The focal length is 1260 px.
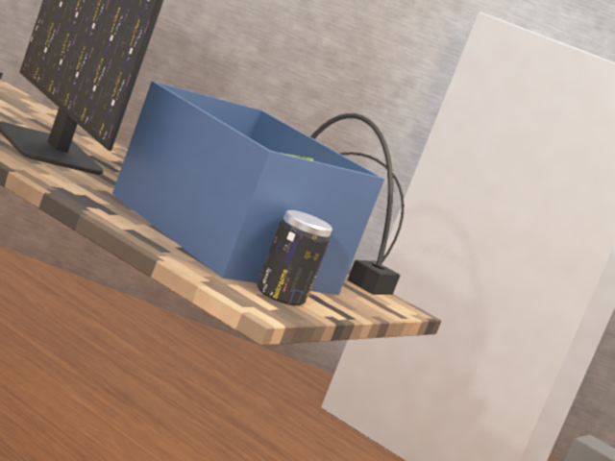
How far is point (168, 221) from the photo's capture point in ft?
7.097

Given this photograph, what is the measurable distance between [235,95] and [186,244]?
2.423 metres

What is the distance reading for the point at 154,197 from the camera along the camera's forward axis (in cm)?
220.5

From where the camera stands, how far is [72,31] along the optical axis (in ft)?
8.062

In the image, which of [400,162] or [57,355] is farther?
[400,162]

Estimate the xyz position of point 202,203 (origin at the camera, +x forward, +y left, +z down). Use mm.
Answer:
(2100, 175, -45)

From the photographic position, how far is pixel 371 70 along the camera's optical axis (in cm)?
443.2

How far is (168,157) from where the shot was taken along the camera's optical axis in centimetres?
219.0

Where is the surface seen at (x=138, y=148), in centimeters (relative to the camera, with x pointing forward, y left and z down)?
(226.2, 30.2, -14.7)

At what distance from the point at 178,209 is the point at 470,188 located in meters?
1.950

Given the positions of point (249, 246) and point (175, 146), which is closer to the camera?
point (249, 246)

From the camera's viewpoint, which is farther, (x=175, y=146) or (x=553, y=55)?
(x=553, y=55)

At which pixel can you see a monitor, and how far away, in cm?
(83,74), 237.4 cm

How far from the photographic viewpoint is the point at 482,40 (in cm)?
394.9

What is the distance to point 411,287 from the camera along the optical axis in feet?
13.315

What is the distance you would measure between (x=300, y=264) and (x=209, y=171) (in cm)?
23.6

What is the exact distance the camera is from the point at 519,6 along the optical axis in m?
4.353

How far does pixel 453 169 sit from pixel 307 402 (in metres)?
0.931
